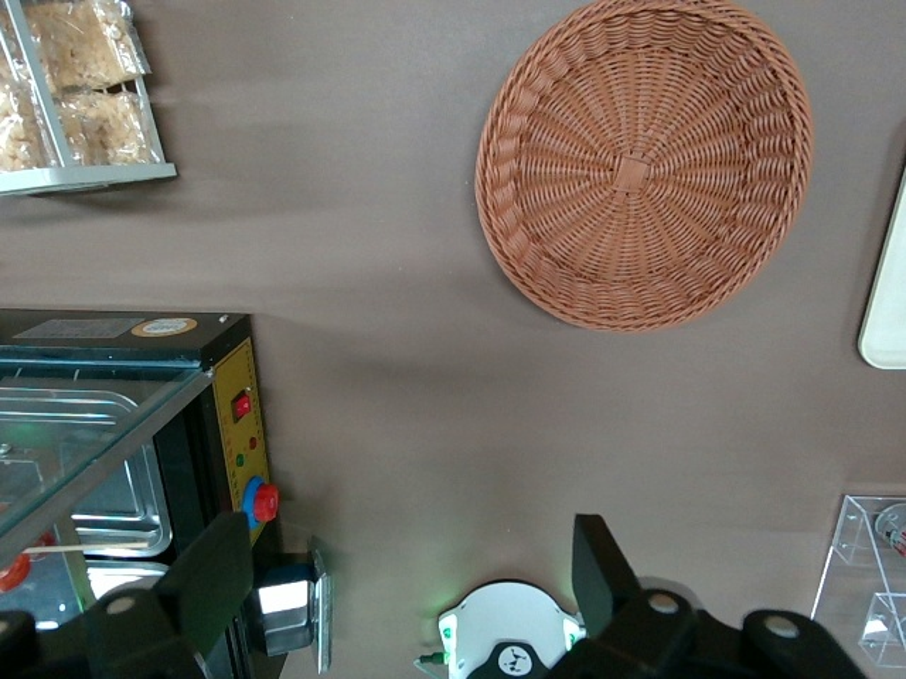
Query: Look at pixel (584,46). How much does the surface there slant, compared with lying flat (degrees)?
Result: 56
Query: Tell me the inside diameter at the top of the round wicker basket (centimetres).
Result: 27.8
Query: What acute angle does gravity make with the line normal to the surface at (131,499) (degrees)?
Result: 13
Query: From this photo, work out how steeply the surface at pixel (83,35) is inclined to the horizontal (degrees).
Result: 6
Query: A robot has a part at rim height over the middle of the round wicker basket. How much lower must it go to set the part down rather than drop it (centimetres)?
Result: 4.9
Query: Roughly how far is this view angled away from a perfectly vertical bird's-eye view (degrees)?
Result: 20
